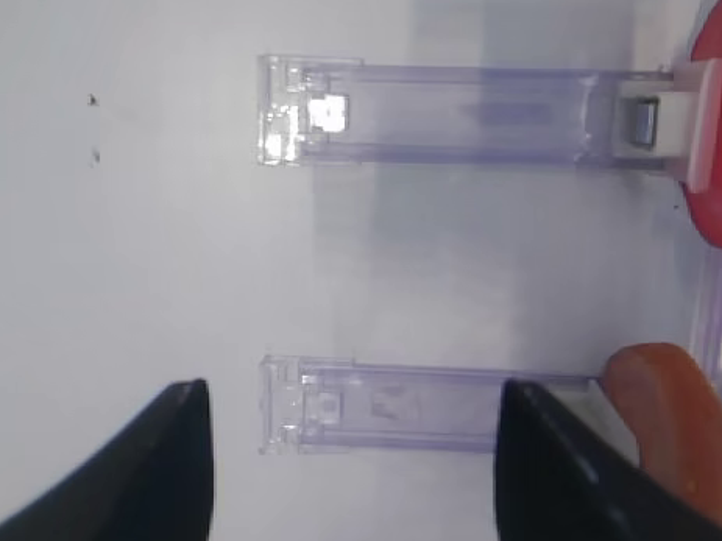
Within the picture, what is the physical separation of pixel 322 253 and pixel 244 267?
0.031 m

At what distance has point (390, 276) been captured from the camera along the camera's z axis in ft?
0.957

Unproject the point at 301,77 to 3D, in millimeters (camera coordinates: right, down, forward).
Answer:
(-21, -70, 273)

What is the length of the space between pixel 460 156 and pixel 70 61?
0.146 meters

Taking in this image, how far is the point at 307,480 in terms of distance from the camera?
0.314 metres

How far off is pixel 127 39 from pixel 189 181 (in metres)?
0.055

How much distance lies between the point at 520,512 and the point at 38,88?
0.240m

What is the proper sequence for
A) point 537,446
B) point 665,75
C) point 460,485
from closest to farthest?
point 537,446 < point 665,75 < point 460,485

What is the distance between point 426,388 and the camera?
303 mm

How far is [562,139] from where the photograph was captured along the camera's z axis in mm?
276

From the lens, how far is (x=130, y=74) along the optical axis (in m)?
0.274

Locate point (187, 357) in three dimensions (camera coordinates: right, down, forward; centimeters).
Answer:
(-6.8, 3.4, 30.2)

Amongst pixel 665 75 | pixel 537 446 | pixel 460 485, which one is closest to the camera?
pixel 537 446

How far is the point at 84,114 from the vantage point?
0.913 feet

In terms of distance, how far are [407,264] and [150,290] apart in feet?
0.327

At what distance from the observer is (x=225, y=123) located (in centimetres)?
27.8

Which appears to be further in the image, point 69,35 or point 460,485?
point 460,485

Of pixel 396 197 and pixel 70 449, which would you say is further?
pixel 70 449

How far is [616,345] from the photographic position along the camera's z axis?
29.7cm

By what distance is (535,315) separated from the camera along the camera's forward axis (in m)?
0.294

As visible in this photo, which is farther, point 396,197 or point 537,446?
point 396,197

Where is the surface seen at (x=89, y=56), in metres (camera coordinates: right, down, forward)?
(-0.098, -0.077, 0.273)

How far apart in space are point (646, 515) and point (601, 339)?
22.4 centimetres
